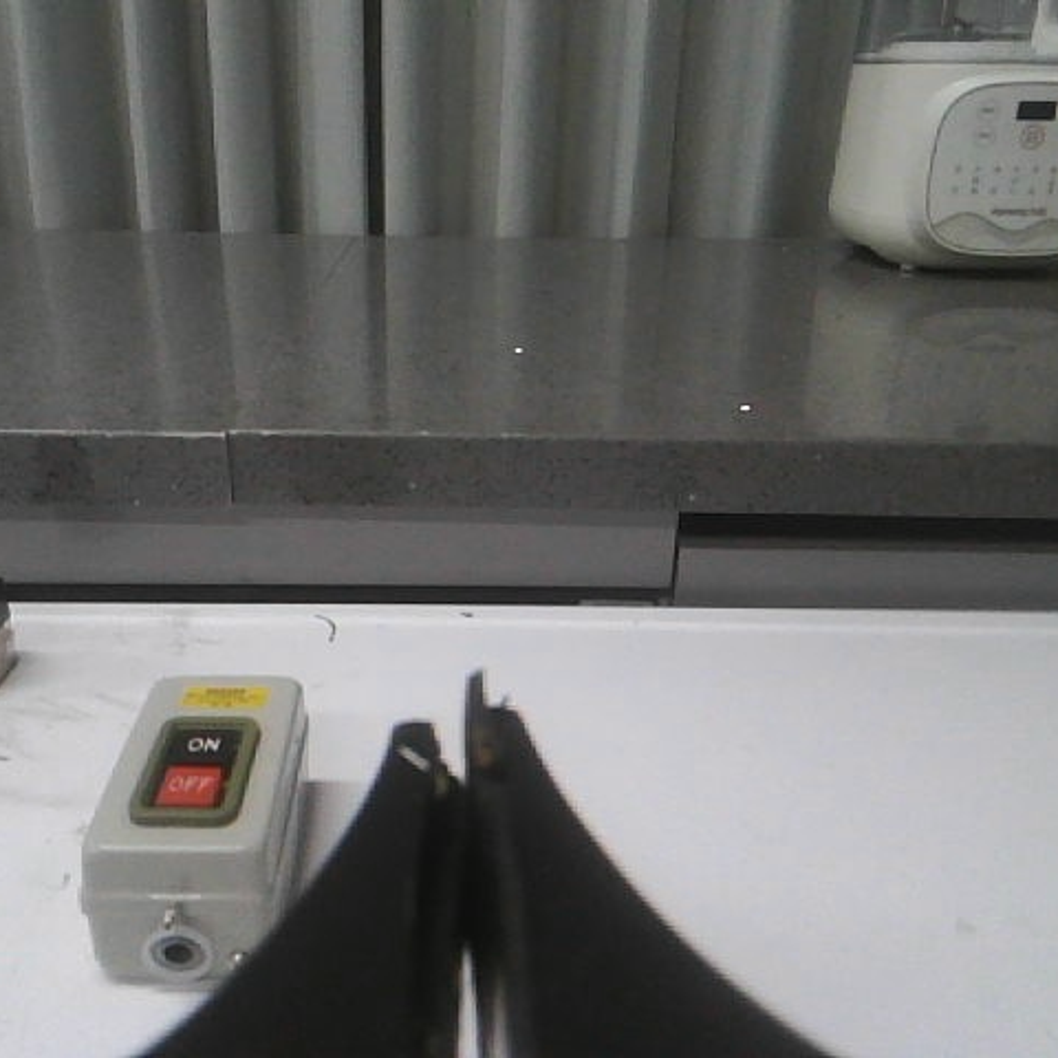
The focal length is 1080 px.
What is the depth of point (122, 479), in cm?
52.7
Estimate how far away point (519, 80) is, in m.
1.036
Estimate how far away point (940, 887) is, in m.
0.373
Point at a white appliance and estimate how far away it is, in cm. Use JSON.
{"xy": [988, 133], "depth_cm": 81.8}
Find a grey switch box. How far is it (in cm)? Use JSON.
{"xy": [197, 823], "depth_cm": 32.4}
